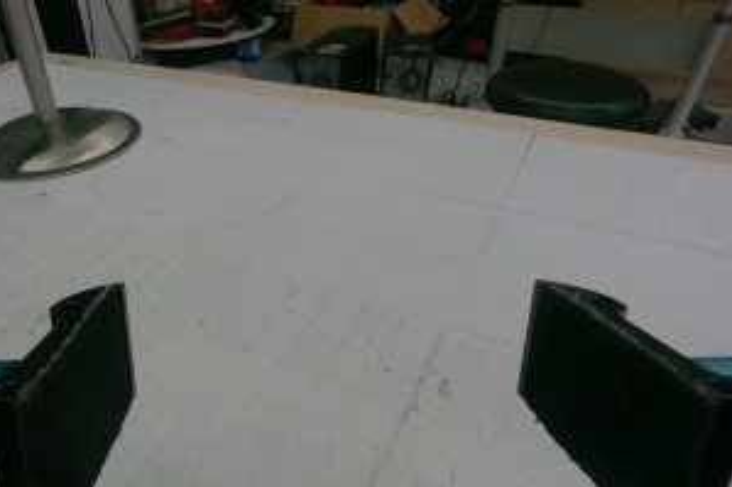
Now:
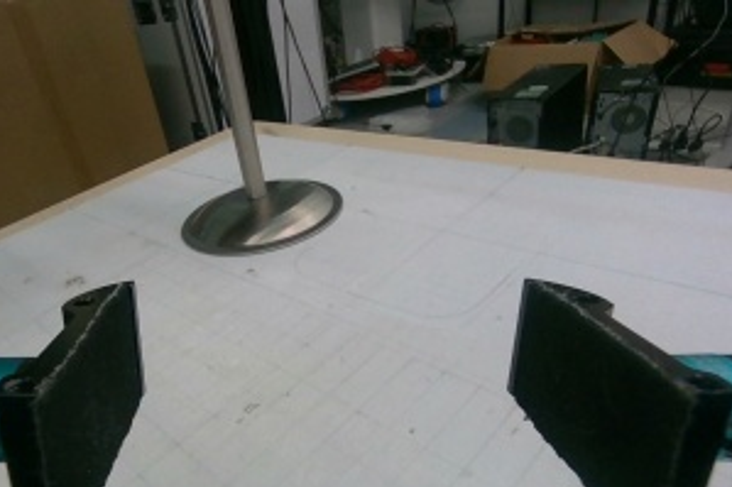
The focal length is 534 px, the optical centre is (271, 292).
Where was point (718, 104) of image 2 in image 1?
[477, 73]
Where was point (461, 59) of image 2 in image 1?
[270, 16]
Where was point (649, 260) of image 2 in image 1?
[403, 174]
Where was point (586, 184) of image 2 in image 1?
[360, 115]
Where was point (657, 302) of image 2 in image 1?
[406, 205]
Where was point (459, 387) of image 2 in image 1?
[244, 282]
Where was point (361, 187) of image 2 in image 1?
[161, 116]
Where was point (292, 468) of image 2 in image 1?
hidden
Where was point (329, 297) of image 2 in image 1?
[126, 214]
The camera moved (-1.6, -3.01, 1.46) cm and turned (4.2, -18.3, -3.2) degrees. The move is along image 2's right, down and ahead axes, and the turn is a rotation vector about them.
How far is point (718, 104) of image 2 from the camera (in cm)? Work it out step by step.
Same point in image 1: (477, 73)
Lens distortion: small
Without the rotation = (477, 73) rotated by (-4.2, 18.3, 3.2) degrees = (713, 97)
Disparity in y = 97 - 104 = -7 px, too small to triangulate
Depth: about 200.7 cm
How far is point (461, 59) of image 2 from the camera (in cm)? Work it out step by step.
Same point in image 1: (270, 16)
Lens distortion: small
Without the rotation = (270, 16) rotated by (-4.2, 18.3, 3.2) degrees = (458, 56)
Disparity in x = 458 - 461 = -3 px, too small to triangulate
Depth: about 314.8 cm
